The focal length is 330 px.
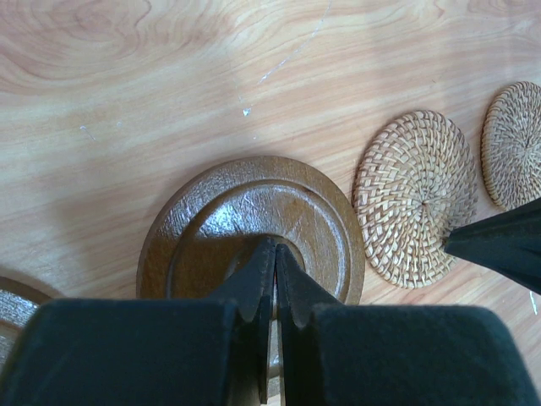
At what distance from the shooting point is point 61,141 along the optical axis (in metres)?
0.115

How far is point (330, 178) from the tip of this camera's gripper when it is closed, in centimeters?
4.8

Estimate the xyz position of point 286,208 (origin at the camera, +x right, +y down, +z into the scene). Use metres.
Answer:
(0.005, 0.001, 0.150)

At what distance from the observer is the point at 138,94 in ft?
0.412

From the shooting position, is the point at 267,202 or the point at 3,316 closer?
the point at 3,316

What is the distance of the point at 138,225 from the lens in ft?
0.423

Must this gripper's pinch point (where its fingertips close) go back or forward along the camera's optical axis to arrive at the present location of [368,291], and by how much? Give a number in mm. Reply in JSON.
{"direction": "forward", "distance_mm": 39}

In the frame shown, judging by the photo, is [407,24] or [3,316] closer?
[3,316]

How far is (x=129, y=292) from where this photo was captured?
0.424ft

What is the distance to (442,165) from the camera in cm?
20.3

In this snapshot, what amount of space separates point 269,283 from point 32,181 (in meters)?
0.089

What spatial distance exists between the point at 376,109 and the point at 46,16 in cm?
15.2

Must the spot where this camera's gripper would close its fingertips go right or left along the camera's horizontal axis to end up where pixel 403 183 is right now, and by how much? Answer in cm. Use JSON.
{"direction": "right", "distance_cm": 7.4}

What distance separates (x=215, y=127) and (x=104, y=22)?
0.178 ft

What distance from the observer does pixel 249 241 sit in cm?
14.3

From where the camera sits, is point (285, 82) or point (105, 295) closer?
point (105, 295)

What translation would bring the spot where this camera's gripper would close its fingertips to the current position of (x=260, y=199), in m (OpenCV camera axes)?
(-0.006, -0.021, -0.006)

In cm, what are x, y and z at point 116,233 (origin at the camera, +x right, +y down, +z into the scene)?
(-6.1, 1.1, 12.6)

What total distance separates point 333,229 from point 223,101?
7.8cm

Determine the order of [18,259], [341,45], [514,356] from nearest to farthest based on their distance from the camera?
[514,356] < [18,259] < [341,45]

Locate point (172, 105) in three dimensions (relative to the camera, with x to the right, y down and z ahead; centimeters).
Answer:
(-4.2, -4.0, 13.2)

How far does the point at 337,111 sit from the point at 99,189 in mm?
117

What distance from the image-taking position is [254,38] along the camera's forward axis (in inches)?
5.74

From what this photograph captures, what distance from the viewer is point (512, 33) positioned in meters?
0.238

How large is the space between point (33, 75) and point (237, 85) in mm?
74

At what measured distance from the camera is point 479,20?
0.719 feet

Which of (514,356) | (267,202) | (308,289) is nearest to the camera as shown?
(514,356)
